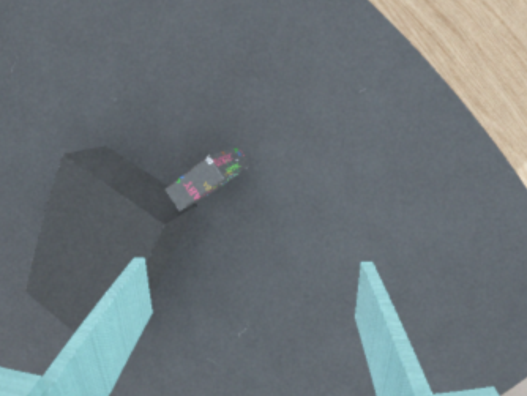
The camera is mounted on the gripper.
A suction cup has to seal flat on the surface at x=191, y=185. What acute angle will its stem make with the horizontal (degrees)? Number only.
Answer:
90
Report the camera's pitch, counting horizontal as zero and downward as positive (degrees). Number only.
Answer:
72
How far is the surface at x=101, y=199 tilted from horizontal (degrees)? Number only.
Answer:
0
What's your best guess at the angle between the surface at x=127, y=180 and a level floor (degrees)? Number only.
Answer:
90
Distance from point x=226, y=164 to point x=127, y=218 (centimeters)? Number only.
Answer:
7
